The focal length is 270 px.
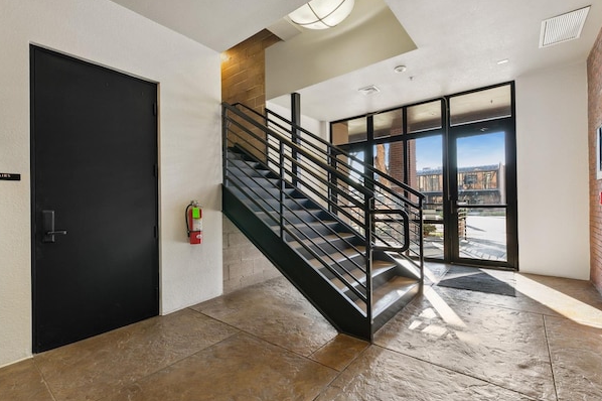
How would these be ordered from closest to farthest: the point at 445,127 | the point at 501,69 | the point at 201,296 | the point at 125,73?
the point at 125,73, the point at 201,296, the point at 501,69, the point at 445,127

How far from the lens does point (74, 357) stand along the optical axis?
2.15 m

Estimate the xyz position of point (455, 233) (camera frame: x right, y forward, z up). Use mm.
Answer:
(2730, 4807, -580)

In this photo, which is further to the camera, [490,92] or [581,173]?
[490,92]

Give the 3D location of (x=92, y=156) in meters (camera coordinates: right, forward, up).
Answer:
(-1.91, 2.51, 0.40)

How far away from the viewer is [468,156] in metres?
4.72

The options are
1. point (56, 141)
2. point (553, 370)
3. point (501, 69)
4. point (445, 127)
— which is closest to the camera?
point (553, 370)

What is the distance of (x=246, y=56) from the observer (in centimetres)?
513

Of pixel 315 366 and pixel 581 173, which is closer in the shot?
pixel 315 366

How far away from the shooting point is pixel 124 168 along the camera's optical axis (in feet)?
8.91

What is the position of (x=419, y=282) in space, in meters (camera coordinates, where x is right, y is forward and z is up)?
(1.50, 3.45, -1.04)

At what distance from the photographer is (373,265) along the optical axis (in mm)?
3565

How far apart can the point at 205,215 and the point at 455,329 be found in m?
2.86

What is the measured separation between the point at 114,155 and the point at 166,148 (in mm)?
495

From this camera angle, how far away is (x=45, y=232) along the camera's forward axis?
88.3 inches

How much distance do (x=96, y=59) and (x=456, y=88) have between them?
4.92m

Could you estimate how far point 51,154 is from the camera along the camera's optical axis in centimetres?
229

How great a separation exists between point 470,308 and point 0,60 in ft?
15.3

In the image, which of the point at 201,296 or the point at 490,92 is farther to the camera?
the point at 490,92

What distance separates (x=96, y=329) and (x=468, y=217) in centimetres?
536

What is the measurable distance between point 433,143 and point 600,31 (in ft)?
7.69

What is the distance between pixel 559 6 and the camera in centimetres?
270

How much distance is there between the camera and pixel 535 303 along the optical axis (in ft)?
9.80
